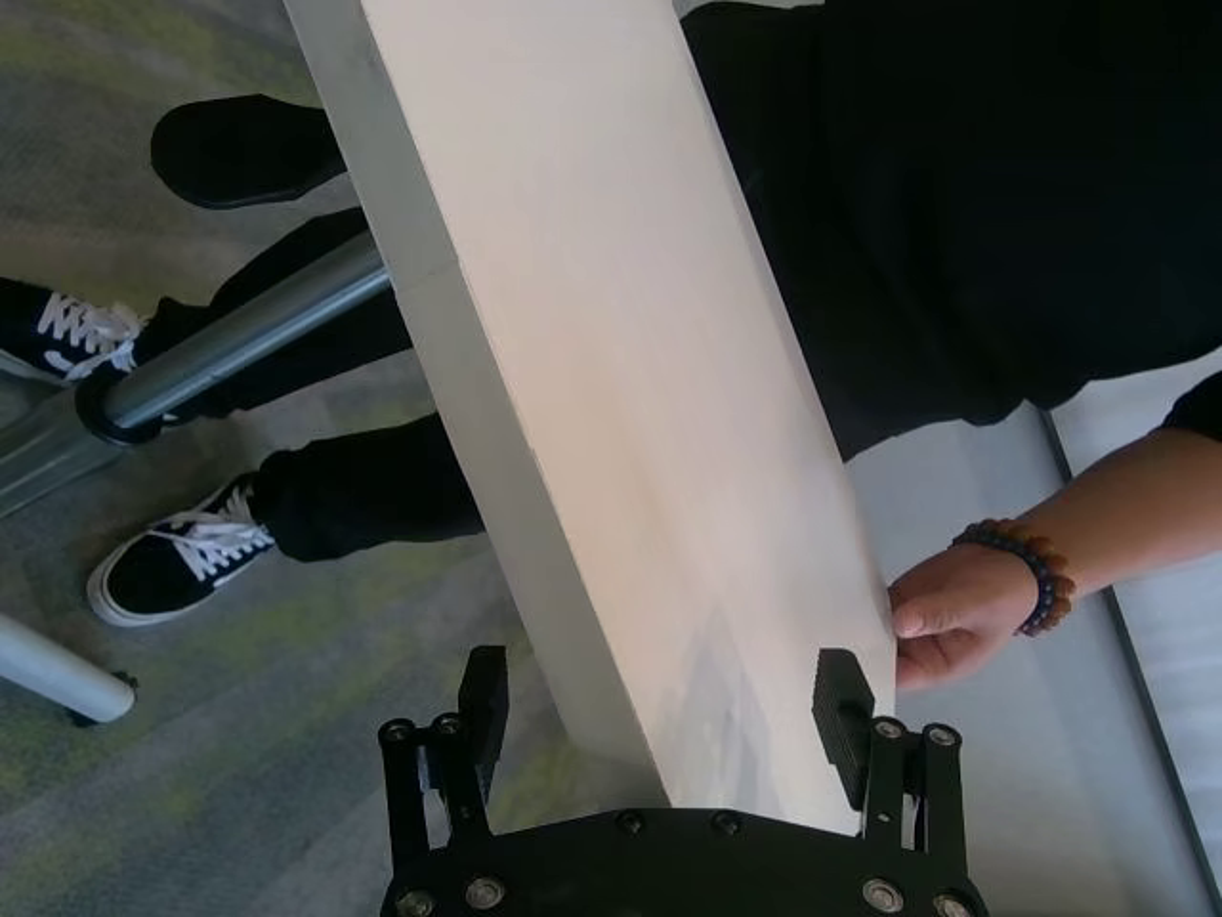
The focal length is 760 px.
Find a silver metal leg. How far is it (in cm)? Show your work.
Location: (35, 663)
Edges: (49, 697), (70, 652)
Apparent size = √((70 − 49)² + (697 − 652)²) = 50 px
Actual size ≈ 4.5 cm
Distance = focal length × actual size / apparent size = 760 × 4.5 / 50 = 68.4 cm
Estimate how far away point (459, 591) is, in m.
1.365
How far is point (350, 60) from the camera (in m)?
0.139
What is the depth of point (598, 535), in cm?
15.5
